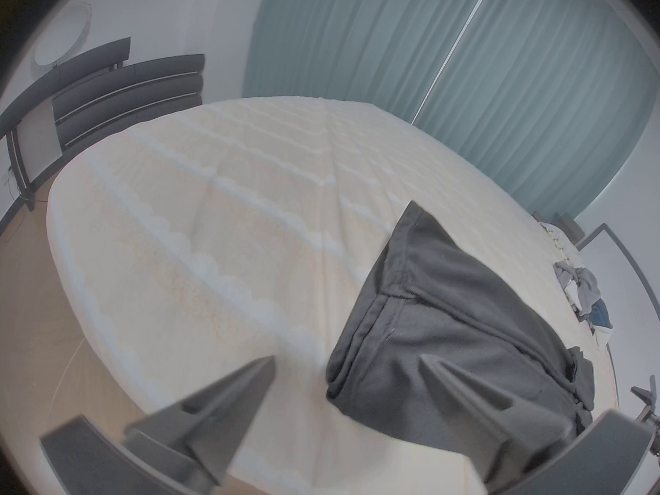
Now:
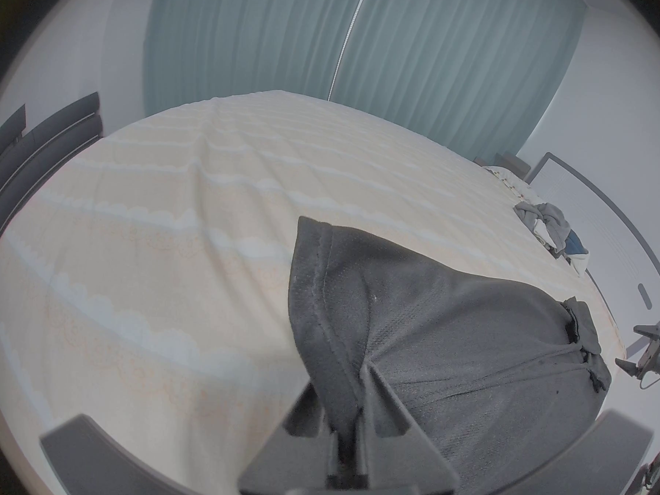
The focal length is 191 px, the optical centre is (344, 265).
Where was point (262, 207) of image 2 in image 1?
[372, 194]
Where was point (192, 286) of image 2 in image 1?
[335, 217]
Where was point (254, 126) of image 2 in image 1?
[358, 135]
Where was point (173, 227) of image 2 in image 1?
[319, 184]
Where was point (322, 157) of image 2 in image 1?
[407, 174]
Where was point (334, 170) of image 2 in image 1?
[415, 186]
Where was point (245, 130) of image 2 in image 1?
[353, 137]
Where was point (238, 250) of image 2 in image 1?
[359, 211]
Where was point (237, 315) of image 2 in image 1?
[358, 240]
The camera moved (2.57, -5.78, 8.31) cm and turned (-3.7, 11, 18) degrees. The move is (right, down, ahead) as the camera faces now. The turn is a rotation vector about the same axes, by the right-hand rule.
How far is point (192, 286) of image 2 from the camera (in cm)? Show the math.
In image 1: (335, 217)
Lens distortion: too large to triangulate
Depth by eye ≈ 8.8 cm
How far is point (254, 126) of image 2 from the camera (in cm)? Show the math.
In image 1: (358, 135)
Lens distortion: too large to triangulate
Depth by eye ≈ 27.0 cm
